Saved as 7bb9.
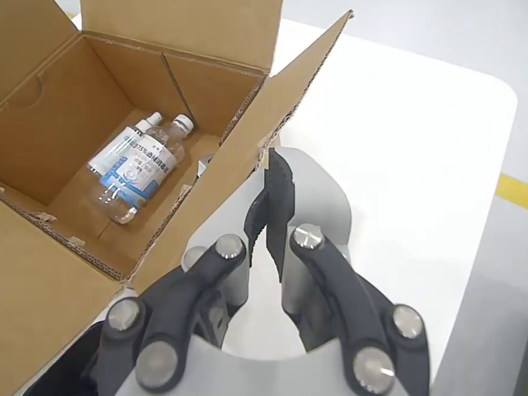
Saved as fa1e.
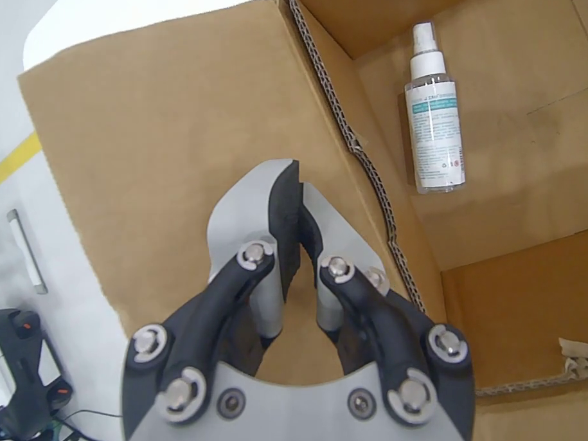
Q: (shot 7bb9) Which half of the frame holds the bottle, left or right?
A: Left.
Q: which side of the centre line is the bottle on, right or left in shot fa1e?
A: Right.
